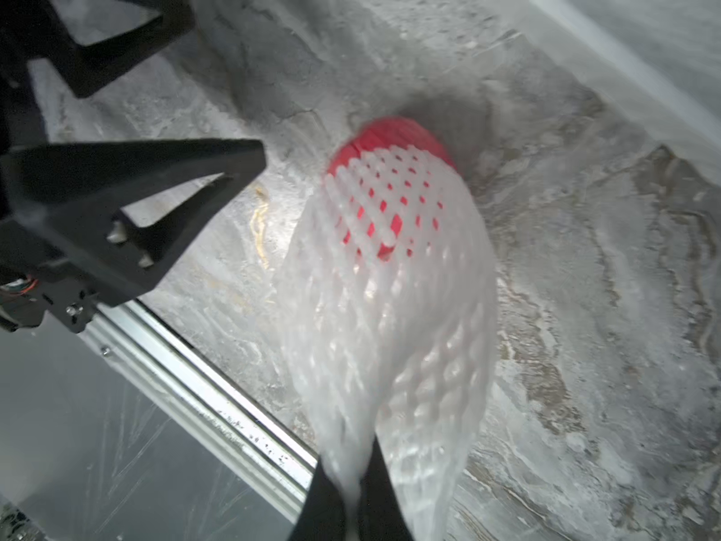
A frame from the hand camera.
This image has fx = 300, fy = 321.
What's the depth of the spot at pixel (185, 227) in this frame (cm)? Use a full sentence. The camera is separated from the spot at pixel (185, 227) by 13.1 cm.
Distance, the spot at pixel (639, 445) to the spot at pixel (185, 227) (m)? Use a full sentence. The distance from the spot at pixel (639, 445) to the spot at pixel (185, 227) is 0.319 m.
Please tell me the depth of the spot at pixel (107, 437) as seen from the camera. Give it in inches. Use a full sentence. Along the camera's viewing axis, the spot at pixel (107, 437) is 14.1 in out.
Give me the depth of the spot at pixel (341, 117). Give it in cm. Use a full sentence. The camera is separated from the spot at pixel (341, 117) by 20.0 cm.
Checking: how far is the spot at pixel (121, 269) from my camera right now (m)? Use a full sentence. The spot at pixel (121, 269) sits 0.115 m from the camera.
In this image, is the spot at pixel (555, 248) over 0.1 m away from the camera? Yes
